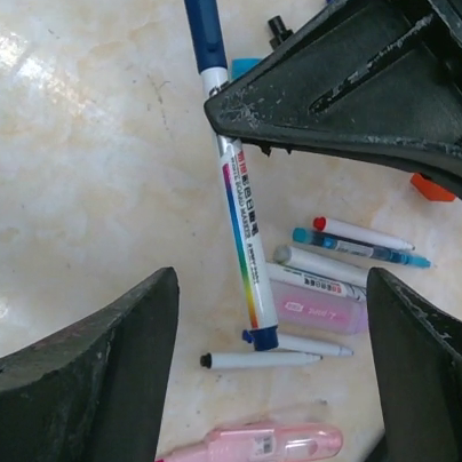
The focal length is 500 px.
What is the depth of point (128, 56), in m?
0.275
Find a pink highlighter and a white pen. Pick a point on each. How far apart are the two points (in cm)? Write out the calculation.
Pink highlighter: at (265, 444), depth ≈ 31.0 cm
White pen: at (215, 360), depth ≈ 30.2 cm
Offset across the image ≈ 6.3 cm
Depth offset = 31.0 − 30.2 = 0.8 cm
Straight-line distance = √(offset across the image² + depth offset²) = √(6.3² + 0.8²) = 6.4 cm
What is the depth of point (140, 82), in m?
0.279
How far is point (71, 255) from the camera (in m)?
0.270
